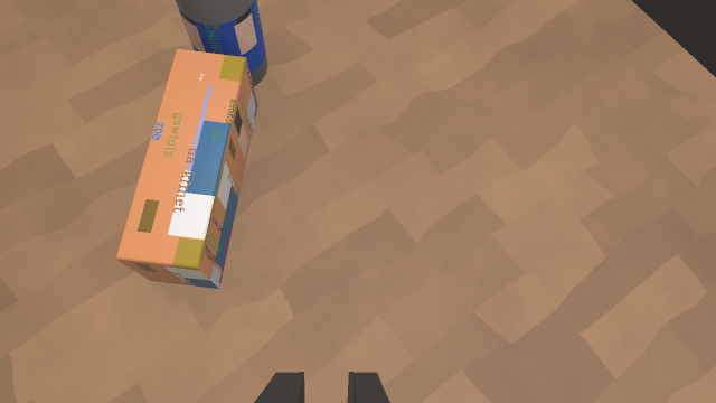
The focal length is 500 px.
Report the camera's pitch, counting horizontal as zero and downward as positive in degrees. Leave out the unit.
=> 69
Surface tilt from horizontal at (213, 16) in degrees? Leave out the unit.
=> 90
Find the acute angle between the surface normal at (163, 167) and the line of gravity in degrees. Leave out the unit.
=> 0
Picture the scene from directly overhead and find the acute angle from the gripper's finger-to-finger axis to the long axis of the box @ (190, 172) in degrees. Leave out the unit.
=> 84
